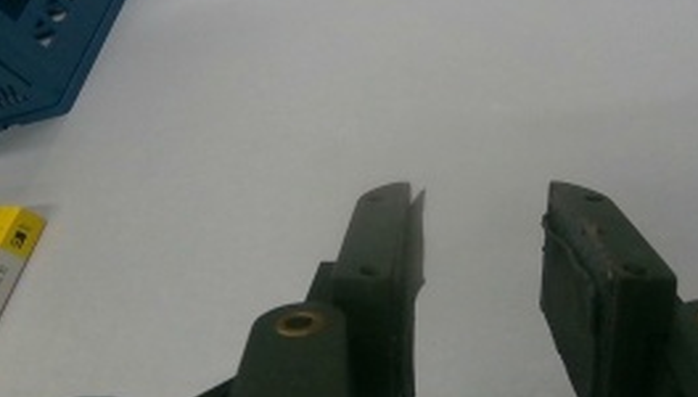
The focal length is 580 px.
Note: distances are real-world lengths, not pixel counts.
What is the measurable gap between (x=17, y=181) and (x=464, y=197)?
24.5cm

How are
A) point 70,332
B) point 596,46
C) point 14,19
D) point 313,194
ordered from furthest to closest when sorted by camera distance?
point 14,19
point 70,332
point 313,194
point 596,46

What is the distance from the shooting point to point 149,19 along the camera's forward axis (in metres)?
0.348

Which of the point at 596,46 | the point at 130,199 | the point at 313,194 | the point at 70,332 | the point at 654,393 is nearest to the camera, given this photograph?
the point at 654,393

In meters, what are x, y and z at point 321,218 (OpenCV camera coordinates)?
(-0.009, 0.007, 0.210)

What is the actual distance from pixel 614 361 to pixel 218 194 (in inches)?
7.65

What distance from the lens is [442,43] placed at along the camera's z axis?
22.8cm

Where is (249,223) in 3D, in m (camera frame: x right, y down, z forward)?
(-0.037, 0.009, 0.226)

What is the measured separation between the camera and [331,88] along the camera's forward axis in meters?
0.244

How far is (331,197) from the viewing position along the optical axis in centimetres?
21.3

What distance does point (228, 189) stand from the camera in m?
0.241

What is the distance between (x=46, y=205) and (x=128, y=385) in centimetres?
12.2

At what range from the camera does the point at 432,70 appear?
0.223 m

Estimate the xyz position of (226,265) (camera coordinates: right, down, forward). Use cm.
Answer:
(-4.4, 2.5, 22.0)

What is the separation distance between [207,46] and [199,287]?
0.140 meters

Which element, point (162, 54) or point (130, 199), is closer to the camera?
point (130, 199)

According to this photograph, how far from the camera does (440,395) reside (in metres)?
0.158

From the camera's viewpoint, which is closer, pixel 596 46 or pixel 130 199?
pixel 596 46

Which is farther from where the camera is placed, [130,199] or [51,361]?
[130,199]

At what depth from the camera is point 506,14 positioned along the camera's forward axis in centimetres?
22.0

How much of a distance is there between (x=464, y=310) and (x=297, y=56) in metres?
0.150

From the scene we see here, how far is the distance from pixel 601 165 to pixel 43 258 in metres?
0.239

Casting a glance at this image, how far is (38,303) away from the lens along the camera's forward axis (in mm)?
259
